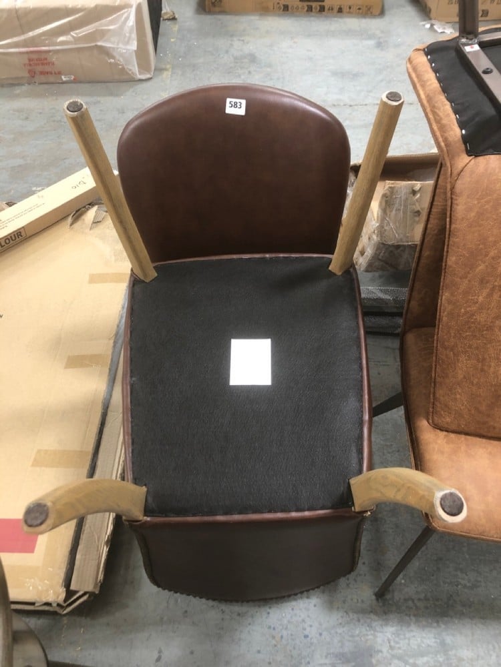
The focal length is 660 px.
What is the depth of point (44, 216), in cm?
186.0
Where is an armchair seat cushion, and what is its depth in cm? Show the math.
Position in the image: (246, 421)
Endpoints: (230, 513), (260, 257)
Size in the image = √((260 - 230)² + (513 - 257)²) = 258 px
Physical size ≈ 48.0 cm
Distance from the camera = focal length × physical size / size in the image = 660 × 48.0 / 258 = 122.8 cm
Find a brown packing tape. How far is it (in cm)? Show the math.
Position in the image: (61, 459)
Endpoints: (33, 458), (89, 459)
Size in the image = √((89 - 33)² + (459 - 458)²) = 56 px
Physical size ≈ 12.8 cm
Distance from the camera = focal length × physical size / size in the image = 660 × 12.8 / 56 = 150.9 cm
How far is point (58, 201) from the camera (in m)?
1.89
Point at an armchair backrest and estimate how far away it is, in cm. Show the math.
Position in the image: (234, 174)
Endpoints: (119, 172), (346, 174)
Size in the image = √((346 - 119)² + (174 - 172)²) = 227 px
Physical size ≈ 43.5 cm
Distance from the camera = focal length × physical size / size in the image = 660 × 43.5 / 227 = 126.5 cm
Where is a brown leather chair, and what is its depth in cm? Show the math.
Position in the image: (189, 337)
Endpoints: (225, 85), (257, 597)
Size in the image = √((257 - 225)² + (597 - 85)²) = 513 px
Physical size ≈ 96.2 cm
Distance from the camera = focal length × physical size / size in the image = 660 × 96.2 / 513 = 123.8 cm
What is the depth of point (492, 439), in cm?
122.8
